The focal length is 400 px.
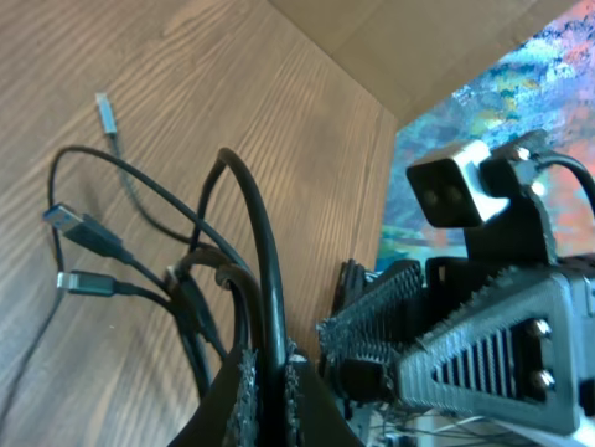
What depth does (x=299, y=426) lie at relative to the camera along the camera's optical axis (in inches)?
2.39

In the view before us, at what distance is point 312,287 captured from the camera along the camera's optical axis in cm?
51.5

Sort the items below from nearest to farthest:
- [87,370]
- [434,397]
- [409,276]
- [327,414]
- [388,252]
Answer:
[327,414] → [434,397] → [409,276] → [87,370] → [388,252]

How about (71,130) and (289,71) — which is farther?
(289,71)

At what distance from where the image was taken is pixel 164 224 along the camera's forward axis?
1.381 feet

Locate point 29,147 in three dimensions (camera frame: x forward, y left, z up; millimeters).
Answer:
(366, 254, 72)

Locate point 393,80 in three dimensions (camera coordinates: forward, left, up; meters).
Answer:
(0.778, -0.182, 0.273)

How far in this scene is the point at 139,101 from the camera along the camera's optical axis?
464 mm

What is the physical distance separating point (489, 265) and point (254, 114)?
0.434 meters

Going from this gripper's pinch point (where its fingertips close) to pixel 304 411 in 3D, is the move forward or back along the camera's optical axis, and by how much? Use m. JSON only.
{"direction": "back", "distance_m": 0.030}

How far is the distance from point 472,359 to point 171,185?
0.366 metres

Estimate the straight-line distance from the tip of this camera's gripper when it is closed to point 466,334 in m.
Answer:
0.100

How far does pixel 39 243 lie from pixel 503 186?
0.357 metres

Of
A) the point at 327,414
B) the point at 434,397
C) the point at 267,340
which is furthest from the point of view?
the point at 434,397

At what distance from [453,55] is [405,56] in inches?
3.13

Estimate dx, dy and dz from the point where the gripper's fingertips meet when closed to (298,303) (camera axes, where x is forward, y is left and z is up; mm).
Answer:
(393, -6, -63)

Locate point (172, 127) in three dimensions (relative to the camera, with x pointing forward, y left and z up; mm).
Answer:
(479, 151, 116)

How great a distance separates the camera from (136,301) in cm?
37.3

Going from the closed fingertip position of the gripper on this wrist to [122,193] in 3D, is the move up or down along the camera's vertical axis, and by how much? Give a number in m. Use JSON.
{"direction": "up", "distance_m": 0.065}

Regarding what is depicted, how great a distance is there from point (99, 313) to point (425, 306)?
0.275 m

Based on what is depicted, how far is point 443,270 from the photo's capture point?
0.254 m

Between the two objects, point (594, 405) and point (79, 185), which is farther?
point (79, 185)

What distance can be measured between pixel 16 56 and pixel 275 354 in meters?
0.462

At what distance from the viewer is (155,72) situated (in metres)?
0.496

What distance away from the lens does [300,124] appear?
63.1 centimetres

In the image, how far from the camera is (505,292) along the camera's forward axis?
0.563 feet

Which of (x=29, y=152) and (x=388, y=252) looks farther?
(x=388, y=252)
